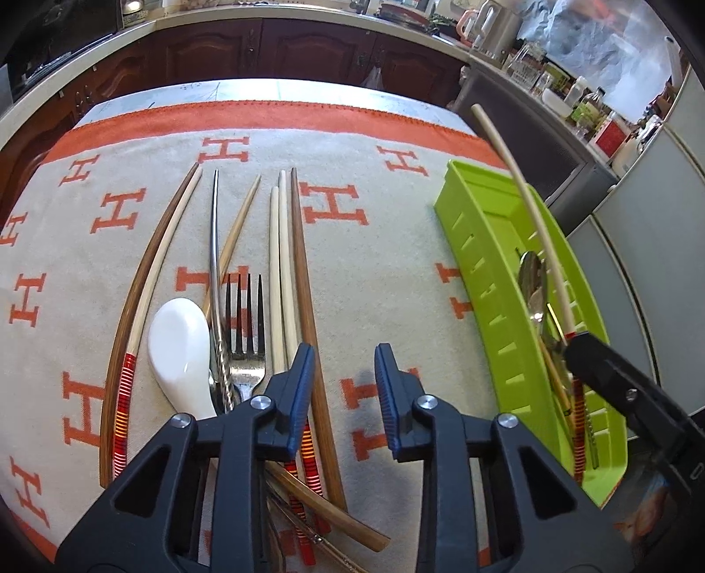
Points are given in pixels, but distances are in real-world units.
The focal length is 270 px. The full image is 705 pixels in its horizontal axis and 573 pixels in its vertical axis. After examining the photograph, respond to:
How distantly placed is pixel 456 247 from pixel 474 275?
32 millimetres

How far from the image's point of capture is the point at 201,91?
0.901 feet

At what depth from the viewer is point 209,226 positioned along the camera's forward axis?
0.164 m

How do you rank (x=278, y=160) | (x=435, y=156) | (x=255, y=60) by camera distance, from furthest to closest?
(x=255, y=60)
(x=435, y=156)
(x=278, y=160)

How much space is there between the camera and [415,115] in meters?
0.355

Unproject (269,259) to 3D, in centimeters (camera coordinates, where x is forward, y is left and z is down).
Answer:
(16.0, 4.6, -1.1)

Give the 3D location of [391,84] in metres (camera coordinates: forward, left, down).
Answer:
(0.783, -0.162, -0.685)

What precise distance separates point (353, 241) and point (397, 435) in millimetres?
136

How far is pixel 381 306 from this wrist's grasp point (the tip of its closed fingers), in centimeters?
4.3

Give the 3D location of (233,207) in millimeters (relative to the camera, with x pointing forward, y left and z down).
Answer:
(176, 79, -49)

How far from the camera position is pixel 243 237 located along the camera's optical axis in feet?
0.543

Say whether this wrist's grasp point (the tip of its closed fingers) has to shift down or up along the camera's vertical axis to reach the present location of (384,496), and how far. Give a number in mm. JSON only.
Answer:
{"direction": "down", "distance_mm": 79}

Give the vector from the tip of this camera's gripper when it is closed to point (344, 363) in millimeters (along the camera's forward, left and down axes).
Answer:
(10, 0, 12)

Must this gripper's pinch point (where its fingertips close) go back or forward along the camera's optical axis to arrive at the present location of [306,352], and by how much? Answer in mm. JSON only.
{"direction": "back", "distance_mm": 20}

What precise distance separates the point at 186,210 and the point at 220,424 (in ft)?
0.504

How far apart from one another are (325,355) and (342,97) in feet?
1.149

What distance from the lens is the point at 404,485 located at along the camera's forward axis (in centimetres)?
11.0

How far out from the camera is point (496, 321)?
0.154m

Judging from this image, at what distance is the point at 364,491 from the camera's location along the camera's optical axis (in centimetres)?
10.5

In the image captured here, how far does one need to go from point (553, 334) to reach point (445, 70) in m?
0.999

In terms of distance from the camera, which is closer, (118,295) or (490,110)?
(118,295)

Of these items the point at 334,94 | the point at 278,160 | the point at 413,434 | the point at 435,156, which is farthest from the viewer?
the point at 334,94

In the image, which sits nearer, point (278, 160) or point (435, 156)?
point (278, 160)

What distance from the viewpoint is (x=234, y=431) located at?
0.063 metres

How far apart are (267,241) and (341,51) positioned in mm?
851

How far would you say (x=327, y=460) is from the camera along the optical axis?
0.360 ft

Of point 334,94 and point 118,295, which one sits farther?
point 334,94
